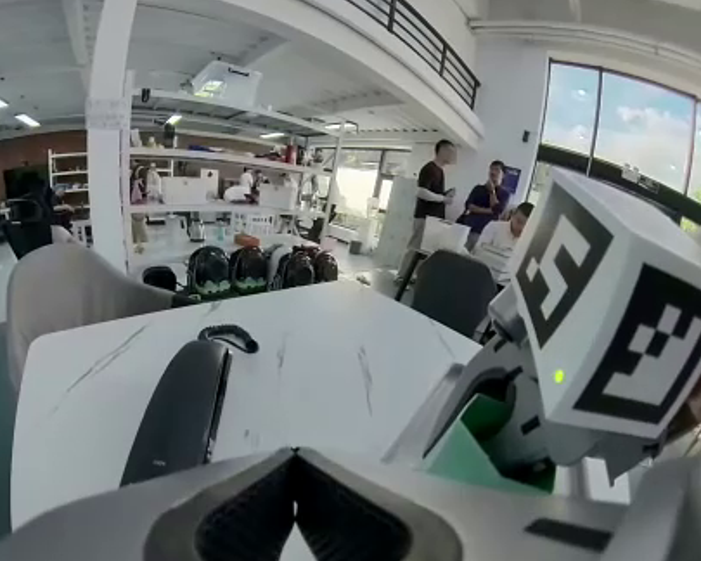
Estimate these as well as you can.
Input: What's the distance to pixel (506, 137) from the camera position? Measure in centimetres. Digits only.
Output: 426
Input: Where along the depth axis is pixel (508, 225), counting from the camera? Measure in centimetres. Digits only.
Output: 213
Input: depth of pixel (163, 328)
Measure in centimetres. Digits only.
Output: 31
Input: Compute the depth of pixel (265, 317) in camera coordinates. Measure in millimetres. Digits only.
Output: 419
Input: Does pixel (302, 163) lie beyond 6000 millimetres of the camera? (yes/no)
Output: No
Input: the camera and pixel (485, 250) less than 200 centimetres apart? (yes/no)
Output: Yes
